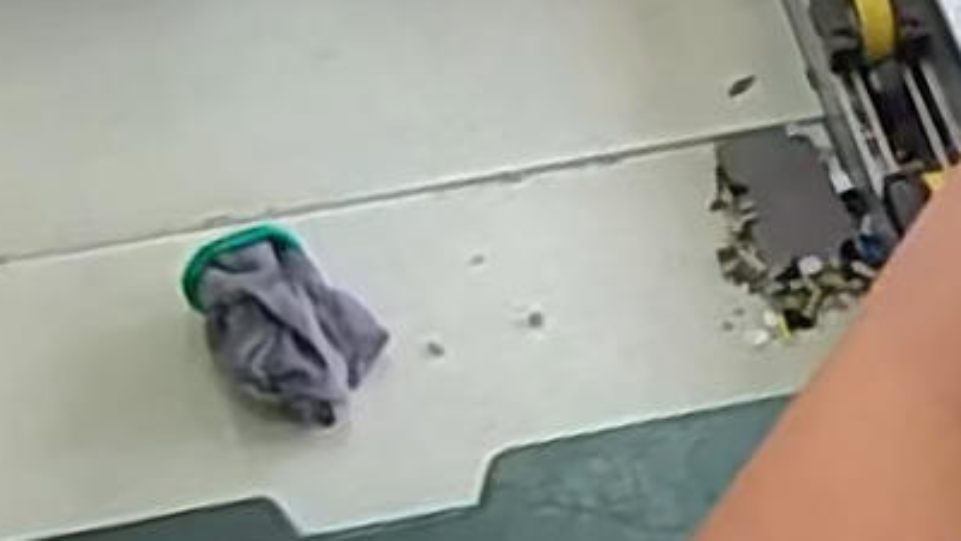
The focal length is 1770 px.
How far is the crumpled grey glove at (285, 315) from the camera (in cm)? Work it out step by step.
Edge pixels: (190, 256), (346, 412)
Actual span ~ 10.5 cm
Span in the image = sqrt((346 - 190)**2 + (412 - 256)**2) = 221 px
Depth = focal length * actual span / span in the image = 1770 * 10.5 / 221 = 84.1 cm
